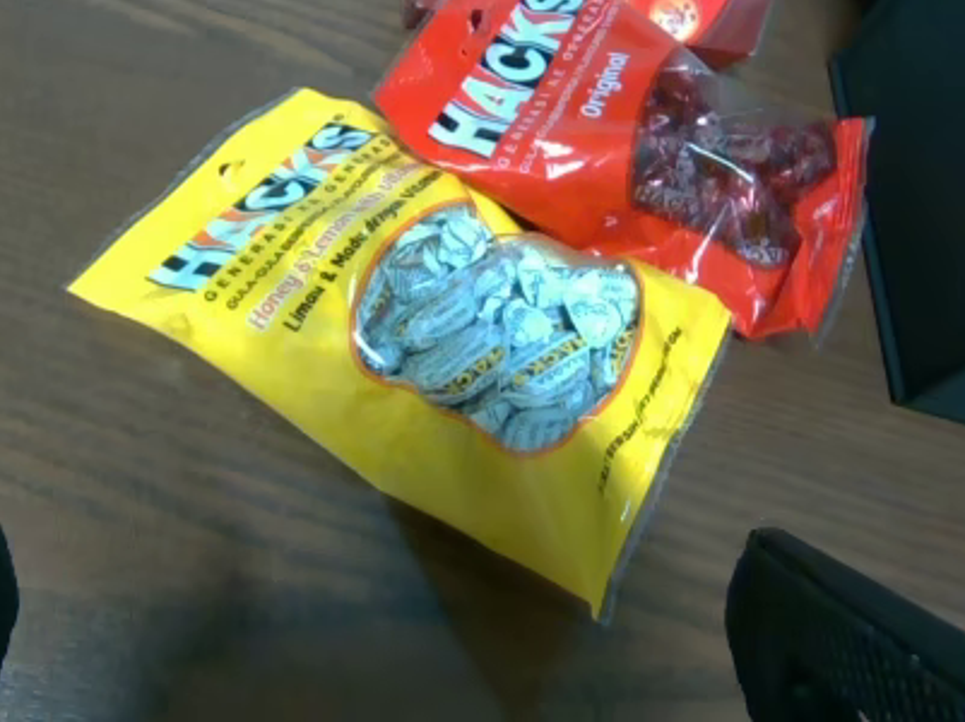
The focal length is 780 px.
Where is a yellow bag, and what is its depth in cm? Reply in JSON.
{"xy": [487, 362], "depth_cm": 18.8}
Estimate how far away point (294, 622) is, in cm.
18.5
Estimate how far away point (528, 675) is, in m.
0.19
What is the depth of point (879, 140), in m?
0.30
